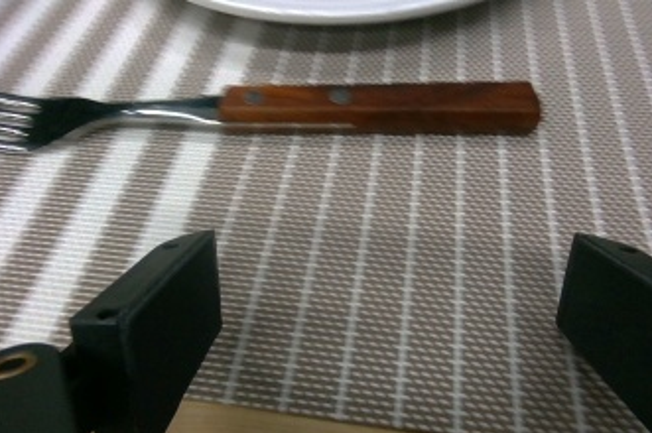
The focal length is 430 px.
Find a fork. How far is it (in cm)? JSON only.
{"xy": [0, 123], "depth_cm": 14.0}
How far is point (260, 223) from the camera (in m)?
0.12
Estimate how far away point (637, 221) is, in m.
0.12
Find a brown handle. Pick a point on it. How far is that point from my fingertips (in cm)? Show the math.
Where the fingertips would meet: pixel (379, 260), depth ≈ 11.2 cm
Brown handle: pixel (461, 107), depth ≈ 12.9 cm
Ahead = object depth - fingertip depth = 12.9 - 11.2 = 1.7 cm
Right of the fingertips ≈ 2.6 cm
Down from the fingertips ≈ -4.5 cm
Total distance = sqrt(ahead^2 + right^2 + down^2) = sqrt(1.7^2 + 2.6^2 + (-4.5)^2) = 5.5 cm
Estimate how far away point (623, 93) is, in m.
0.14
